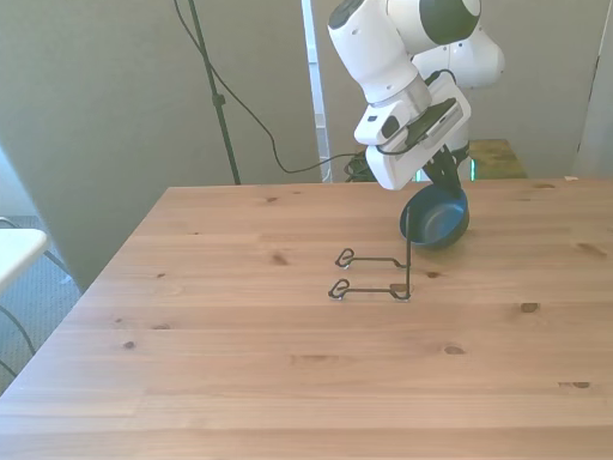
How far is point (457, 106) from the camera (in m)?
0.755
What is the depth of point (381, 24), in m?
0.628
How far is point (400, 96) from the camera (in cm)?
66.6
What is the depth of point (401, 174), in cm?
71.4
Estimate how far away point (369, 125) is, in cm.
68.5
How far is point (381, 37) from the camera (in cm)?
62.9
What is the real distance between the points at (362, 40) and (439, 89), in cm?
16.2
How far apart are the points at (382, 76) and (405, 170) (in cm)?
14.5
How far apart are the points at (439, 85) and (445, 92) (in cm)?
1.5
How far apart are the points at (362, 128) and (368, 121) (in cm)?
1.4
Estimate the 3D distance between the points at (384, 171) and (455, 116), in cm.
16.1
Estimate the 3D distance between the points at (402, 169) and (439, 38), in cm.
19.2
